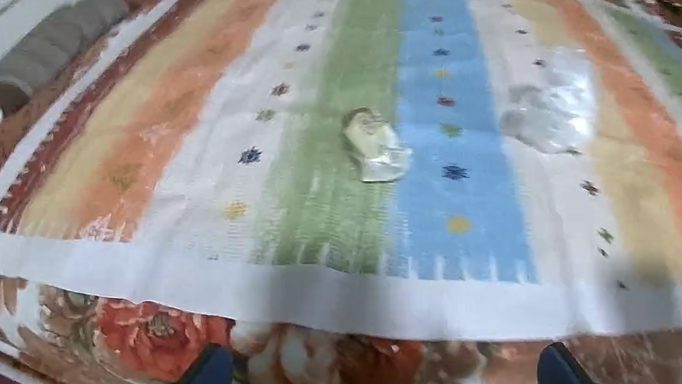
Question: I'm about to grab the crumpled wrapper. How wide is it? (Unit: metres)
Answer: 0.042

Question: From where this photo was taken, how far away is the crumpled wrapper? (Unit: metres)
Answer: 0.317

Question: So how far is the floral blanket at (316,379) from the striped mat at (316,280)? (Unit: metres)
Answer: 0.070

